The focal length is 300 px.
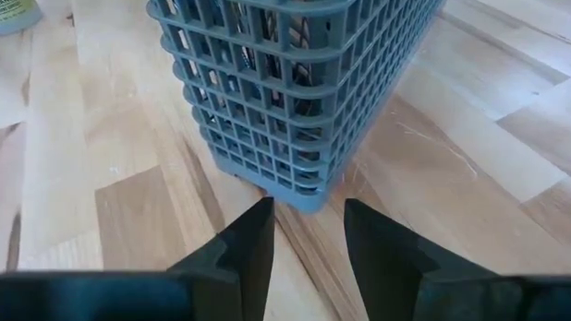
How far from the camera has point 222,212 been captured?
176mm

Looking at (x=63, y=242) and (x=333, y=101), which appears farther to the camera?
(x=63, y=242)

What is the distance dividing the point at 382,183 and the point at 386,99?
0.249ft

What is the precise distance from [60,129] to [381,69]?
0.237m

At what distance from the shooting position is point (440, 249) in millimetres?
69

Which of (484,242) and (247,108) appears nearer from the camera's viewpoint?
(247,108)

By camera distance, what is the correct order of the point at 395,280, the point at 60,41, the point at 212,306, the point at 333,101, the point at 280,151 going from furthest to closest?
1. the point at 60,41
2. the point at 280,151
3. the point at 333,101
4. the point at 395,280
5. the point at 212,306

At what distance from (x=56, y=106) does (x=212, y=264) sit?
0.865 ft

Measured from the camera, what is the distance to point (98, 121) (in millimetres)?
231

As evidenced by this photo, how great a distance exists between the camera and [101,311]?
1.35 inches

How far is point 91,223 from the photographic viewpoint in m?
0.177

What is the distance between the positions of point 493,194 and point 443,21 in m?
0.195

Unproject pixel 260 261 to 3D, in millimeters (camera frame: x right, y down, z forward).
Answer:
(-6, 25, 73)

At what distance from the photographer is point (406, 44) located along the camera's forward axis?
8.50 inches

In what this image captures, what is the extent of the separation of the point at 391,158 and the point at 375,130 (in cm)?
2.5

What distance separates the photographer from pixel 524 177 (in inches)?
7.07

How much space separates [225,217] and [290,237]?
0.040m

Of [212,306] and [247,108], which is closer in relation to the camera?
[212,306]

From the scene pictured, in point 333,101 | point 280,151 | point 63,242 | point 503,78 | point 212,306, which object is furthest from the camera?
point 503,78

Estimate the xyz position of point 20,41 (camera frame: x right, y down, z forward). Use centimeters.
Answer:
(-28.3, -12.8, 31.5)

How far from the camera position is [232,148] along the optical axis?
0.164 m

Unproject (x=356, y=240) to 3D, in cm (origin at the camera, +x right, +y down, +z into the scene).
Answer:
(2.2, 2.5, 9.3)

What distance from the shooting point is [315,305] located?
143 mm
